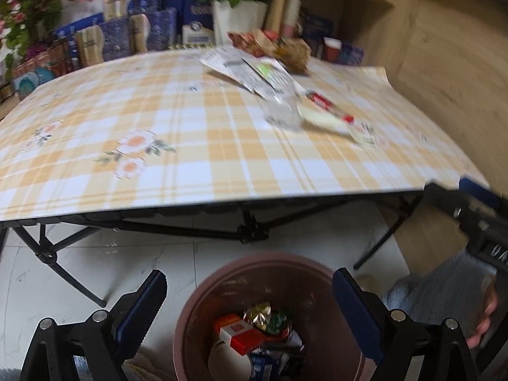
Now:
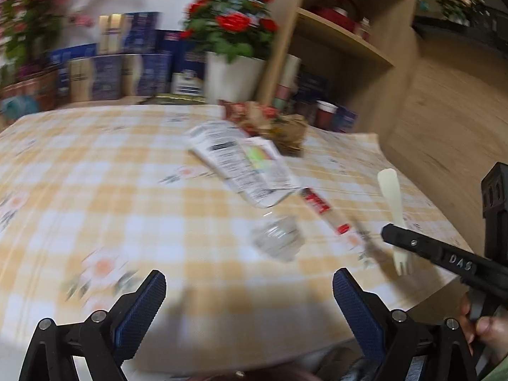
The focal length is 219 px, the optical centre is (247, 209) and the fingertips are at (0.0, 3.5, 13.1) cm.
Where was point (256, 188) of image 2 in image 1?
[267, 89]
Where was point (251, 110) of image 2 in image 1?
[256, 36]
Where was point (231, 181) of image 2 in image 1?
[245, 85]
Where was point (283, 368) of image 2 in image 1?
[304, 262]
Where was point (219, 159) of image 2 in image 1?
[232, 71]
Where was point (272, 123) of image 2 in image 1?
[277, 44]
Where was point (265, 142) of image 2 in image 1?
[272, 60]
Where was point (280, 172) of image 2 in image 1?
[287, 80]
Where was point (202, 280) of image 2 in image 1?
[224, 139]
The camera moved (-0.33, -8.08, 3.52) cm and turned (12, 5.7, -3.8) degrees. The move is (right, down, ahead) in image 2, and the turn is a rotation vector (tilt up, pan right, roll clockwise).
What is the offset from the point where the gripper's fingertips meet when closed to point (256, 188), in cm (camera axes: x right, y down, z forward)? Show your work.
Same point in image 1: (267, 89)
Lens distortion: too large to triangulate
Estimated depth ≈ 27.0 cm
Right of the camera = (x - centre x) * depth / focal length = (256 - 247) * 27.0 / 219 = 1.1 cm
Down from the camera = (y - centre y) * depth / focal length = (188 - 209) * 27.0 / 219 = -2.6 cm
From the fingertips = (right, down, depth) - fingertips = (1.1, -2.6, 27.0) - (0.0, 3.5, 13.1) = (1.1, -6.1, 13.9) cm
Between the fingers? no
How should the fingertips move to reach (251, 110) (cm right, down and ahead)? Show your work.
Same point in image 1: (256, 36)
Lens distortion: too large to triangulate
Estimated depth ≈ 31.9 cm
Right of the camera ≈ 0.5 cm
Down from the camera ≈ -15.5 cm
From the fingertips = (right, down, depth) - fingertips = (0.5, -15.5, 31.9) - (0.0, 3.5, 13.1) = (0.5, -19.0, 18.8) cm
Between the fingers? no
